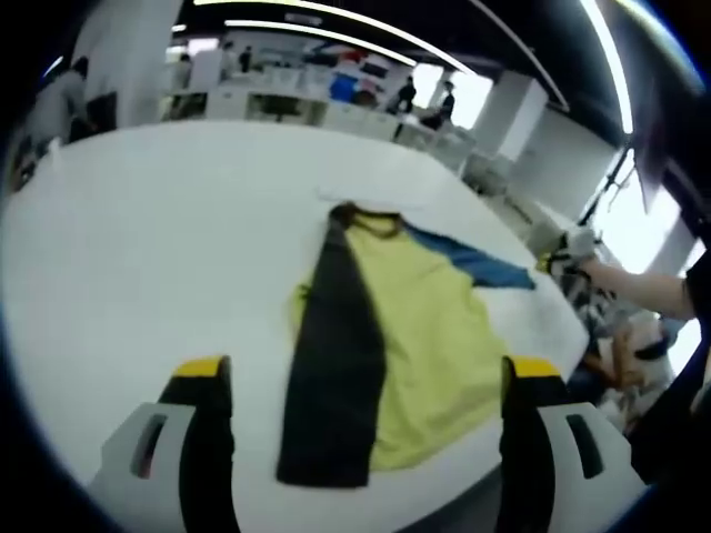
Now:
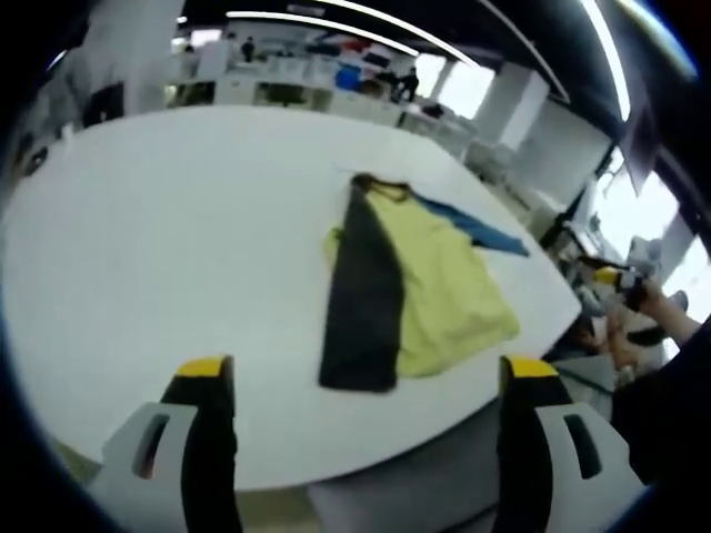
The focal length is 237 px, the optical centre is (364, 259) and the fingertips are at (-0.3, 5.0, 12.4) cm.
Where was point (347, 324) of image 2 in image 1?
[310, 411]
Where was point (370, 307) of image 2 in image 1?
[341, 386]
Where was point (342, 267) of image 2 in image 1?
[307, 336]
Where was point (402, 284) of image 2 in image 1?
[383, 354]
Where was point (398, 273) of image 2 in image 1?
[377, 339]
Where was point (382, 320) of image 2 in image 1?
[355, 404]
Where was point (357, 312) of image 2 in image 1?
[323, 394]
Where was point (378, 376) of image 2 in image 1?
[348, 470]
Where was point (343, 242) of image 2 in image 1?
[311, 302]
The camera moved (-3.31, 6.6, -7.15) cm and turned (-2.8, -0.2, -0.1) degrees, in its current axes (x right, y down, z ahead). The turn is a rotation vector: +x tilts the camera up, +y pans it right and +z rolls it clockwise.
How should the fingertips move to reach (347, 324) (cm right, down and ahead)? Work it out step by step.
Match in image 1: (310, 411)
Lens distortion: too large to triangulate
Depth by eye ≈ 27.2 cm
Right of the camera ≈ -2.1 cm
Down from the camera ≈ 7.7 cm
From the fingertips = (right, down, depth) − fingertips = (-2.1, 7.7, 27.2) − (-0.3, 5.0, 12.4) = (-1.8, 2.7, 14.8) cm
Between the fingers? no
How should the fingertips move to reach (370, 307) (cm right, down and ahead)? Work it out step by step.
Match in image 1: (341, 386)
Lens distortion: too large to triangulate
Depth by eye ≈ 29.9 cm
Right of the camera = (x − centre x) × depth ÷ focal length = (370 − 364) × 29.9 ÷ 237 = 0.8 cm
Down from the camera = (y − centre y) × depth ÷ focal length = (307 − 259) × 29.9 ÷ 237 = 6.1 cm
From the fingertips = (right, down, depth) − fingertips = (0.8, 6.1, 29.9) − (-0.3, 5.0, 12.4) = (1.1, 1.1, 17.5) cm
Between the fingers? no
